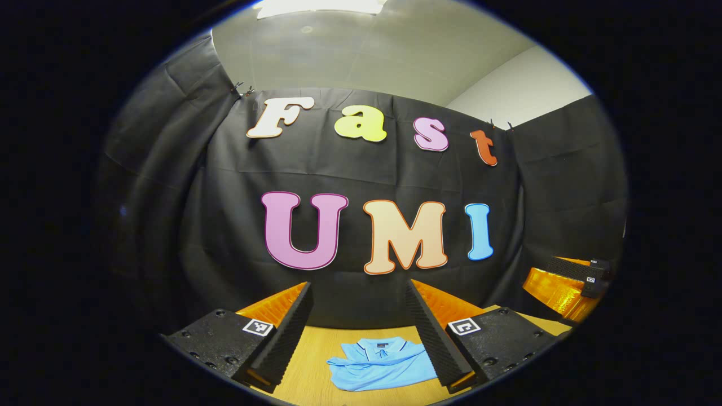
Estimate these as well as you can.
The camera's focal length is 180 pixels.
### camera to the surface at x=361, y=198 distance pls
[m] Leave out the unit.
0.651

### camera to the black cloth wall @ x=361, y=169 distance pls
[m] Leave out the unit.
0.681

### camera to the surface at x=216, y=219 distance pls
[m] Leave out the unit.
0.555

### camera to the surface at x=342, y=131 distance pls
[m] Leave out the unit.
0.737

